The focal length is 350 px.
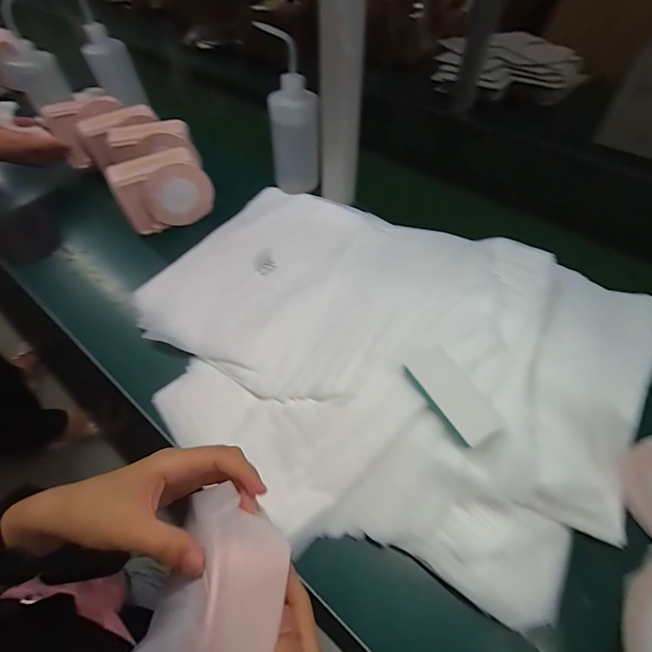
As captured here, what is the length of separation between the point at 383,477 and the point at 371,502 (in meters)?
0.024

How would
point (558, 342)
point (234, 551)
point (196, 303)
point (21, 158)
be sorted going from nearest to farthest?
point (234, 551)
point (558, 342)
point (196, 303)
point (21, 158)

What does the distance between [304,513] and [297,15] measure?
1.240 metres

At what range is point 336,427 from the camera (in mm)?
339

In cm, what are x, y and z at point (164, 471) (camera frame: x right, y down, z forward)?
(-11.2, 10.1, 24.3)

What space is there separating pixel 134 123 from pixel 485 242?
0.576m

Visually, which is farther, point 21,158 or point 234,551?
point 21,158

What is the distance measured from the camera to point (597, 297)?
1.381ft

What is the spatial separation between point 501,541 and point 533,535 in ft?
0.105

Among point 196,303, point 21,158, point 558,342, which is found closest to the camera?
point 558,342

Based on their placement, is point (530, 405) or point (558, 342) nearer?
point (530, 405)

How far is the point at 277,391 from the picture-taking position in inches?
14.63

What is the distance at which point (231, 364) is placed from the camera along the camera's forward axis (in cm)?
40.2

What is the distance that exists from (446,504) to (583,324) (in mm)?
256

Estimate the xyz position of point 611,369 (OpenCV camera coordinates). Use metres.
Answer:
(0.303, 0.046, 0.371)

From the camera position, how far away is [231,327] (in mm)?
430

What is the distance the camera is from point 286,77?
508 mm

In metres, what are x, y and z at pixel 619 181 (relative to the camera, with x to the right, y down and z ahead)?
(0.573, -0.282, 0.683)

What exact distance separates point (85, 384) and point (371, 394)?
1.213m

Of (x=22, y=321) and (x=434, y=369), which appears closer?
(x=434, y=369)

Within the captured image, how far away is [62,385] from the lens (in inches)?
45.99

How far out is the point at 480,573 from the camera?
285mm

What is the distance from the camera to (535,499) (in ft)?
0.985
